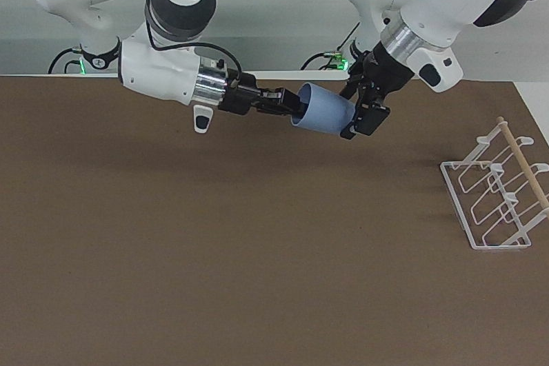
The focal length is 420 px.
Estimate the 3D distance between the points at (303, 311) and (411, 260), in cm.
26.9
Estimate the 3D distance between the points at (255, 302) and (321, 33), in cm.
137.5
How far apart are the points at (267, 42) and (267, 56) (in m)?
0.084
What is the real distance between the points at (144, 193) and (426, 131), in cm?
75.7
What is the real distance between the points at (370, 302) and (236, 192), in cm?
37.7
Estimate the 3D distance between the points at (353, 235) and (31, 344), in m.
0.700
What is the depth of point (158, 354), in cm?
80.6
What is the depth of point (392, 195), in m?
1.015
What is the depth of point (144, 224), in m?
0.966
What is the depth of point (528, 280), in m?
0.905
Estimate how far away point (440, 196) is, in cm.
101.7
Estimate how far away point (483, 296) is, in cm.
88.0
